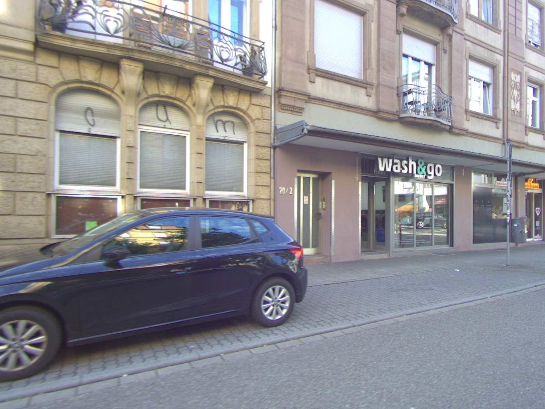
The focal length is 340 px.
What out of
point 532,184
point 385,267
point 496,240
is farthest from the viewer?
point 532,184

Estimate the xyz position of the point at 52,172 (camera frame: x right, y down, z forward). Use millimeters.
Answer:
(-4155, -588, 6621)

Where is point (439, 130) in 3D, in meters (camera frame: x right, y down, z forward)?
(5.92, -2.50, 11.54)

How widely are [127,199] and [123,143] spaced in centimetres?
108

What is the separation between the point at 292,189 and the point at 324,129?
171 centimetres

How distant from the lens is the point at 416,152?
9.80 meters

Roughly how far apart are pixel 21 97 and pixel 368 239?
30.4 ft

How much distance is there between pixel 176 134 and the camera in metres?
7.76

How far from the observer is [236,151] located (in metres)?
8.41

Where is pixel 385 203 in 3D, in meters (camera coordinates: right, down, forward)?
(3.50, -0.04, 10.20)

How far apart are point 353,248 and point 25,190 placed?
7573 mm

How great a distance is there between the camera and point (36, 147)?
247 inches

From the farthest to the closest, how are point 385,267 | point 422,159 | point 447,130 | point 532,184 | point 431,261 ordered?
point 532,184 > point 447,130 > point 422,159 > point 431,261 > point 385,267

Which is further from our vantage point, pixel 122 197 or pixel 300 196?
pixel 300 196

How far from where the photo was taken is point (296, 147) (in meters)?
8.66

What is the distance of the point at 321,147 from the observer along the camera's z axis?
8939 mm

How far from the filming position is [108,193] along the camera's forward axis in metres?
6.74

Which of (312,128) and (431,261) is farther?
(431,261)

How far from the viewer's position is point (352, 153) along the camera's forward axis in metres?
9.44

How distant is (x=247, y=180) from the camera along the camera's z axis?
26.9 feet

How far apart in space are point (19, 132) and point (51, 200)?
1236 mm

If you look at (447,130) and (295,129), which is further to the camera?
(447,130)

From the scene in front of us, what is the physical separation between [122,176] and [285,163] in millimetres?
3676
